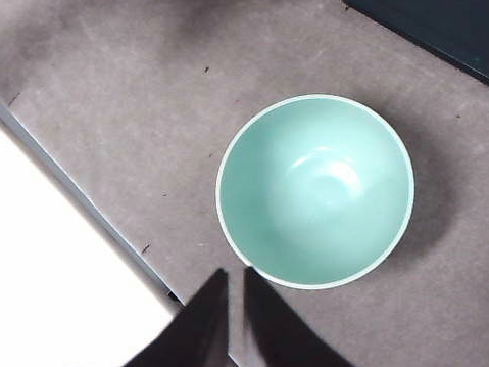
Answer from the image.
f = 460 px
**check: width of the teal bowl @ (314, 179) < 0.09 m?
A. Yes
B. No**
B

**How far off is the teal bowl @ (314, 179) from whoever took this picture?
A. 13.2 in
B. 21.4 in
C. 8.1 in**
A

